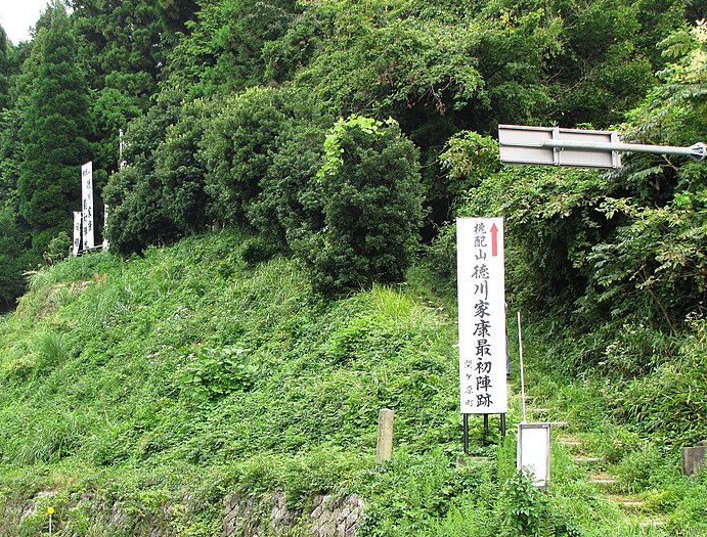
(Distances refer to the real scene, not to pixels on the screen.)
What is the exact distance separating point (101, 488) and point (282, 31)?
20.3 metres

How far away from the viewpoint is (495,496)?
7908 millimetres

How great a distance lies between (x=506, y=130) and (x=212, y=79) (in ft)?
77.7

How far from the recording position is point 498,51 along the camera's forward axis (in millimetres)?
20482

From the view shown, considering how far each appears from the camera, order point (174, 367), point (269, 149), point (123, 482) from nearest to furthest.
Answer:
point (123, 482), point (174, 367), point (269, 149)

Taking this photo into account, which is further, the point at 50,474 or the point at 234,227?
the point at 234,227

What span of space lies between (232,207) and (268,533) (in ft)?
47.4

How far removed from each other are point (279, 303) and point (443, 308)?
4113 millimetres

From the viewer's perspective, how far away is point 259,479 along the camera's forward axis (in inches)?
397

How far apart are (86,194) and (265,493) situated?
928 inches

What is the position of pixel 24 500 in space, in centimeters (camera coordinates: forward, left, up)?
(1358, 570, -402)

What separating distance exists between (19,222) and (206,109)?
16.5 metres

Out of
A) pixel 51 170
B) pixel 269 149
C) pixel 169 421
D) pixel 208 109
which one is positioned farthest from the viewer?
pixel 51 170

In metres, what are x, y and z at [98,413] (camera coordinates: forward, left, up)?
(17.07, 5.53, -3.16)

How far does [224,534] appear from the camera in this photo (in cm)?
990

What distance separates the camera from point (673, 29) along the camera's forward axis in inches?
914

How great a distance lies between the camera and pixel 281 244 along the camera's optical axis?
21.1 metres

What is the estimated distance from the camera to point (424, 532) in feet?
25.1

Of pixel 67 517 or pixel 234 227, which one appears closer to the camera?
pixel 67 517

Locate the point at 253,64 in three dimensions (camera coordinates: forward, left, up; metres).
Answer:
(29.34, 3.73, 7.57)

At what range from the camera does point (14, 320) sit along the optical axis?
2905cm

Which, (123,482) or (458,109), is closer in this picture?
(123,482)

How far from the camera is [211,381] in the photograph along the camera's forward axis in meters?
15.6
